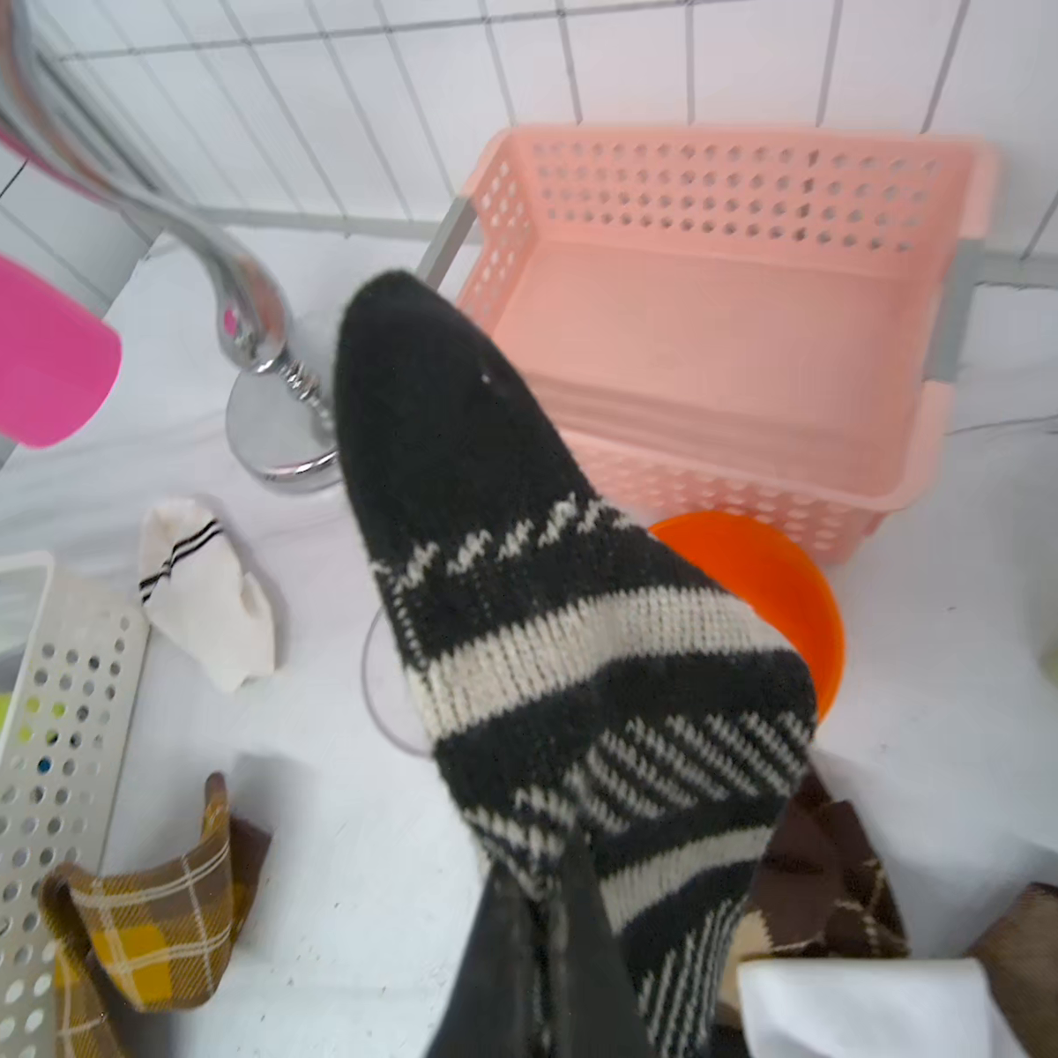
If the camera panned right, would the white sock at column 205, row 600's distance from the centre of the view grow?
Yes.
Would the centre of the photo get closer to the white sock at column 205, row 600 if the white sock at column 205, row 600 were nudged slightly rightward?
Yes.
